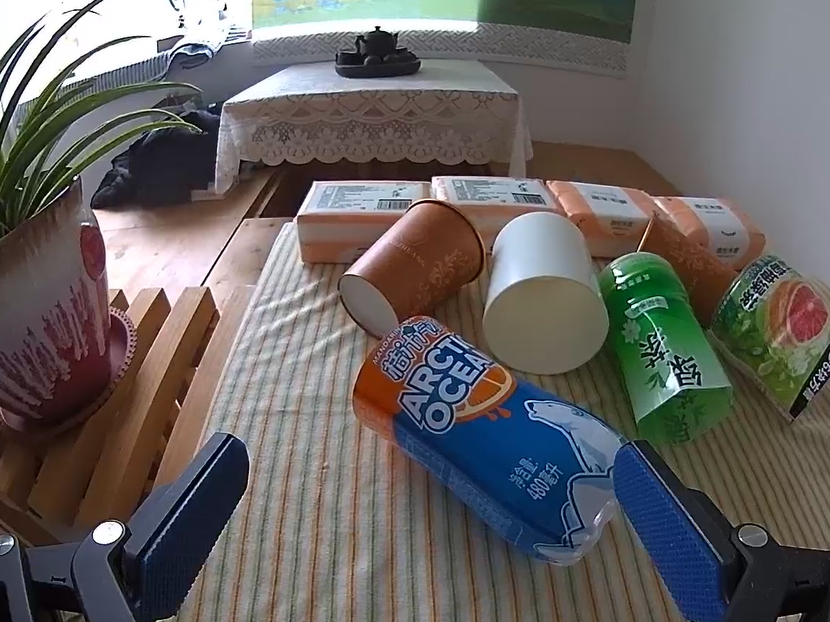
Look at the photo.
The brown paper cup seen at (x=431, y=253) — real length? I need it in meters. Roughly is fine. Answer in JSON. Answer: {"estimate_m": 0.10}
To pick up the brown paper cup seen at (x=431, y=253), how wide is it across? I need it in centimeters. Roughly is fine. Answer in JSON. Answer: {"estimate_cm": 6}
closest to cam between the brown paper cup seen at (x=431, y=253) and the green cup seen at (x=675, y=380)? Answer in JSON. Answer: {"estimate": "green cup"}
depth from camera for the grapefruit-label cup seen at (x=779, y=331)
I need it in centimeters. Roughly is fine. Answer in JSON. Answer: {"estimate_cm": 22}
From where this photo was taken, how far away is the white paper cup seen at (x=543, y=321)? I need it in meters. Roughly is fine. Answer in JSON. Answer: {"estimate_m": 0.25}
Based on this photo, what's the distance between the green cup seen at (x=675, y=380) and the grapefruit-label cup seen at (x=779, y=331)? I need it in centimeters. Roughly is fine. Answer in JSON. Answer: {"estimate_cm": 11}
